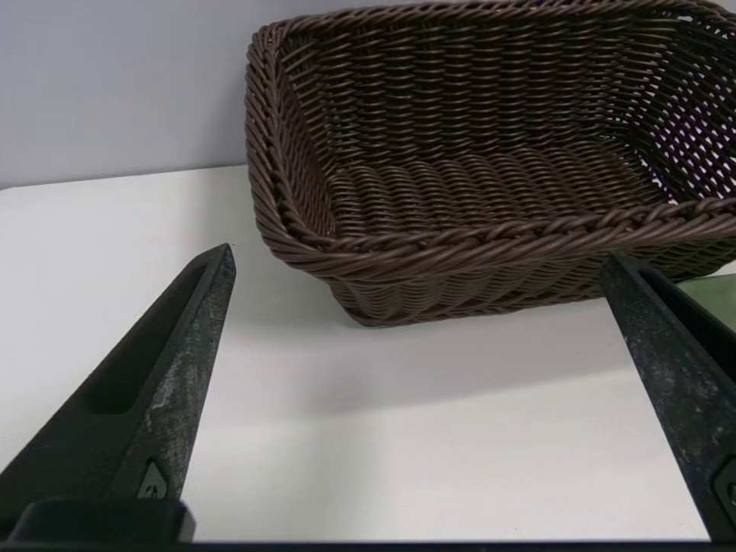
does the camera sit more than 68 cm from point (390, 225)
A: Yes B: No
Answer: B: No
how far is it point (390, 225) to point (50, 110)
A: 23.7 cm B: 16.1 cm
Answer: A: 23.7 cm
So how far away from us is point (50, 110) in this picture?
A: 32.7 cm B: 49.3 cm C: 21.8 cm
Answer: A: 32.7 cm
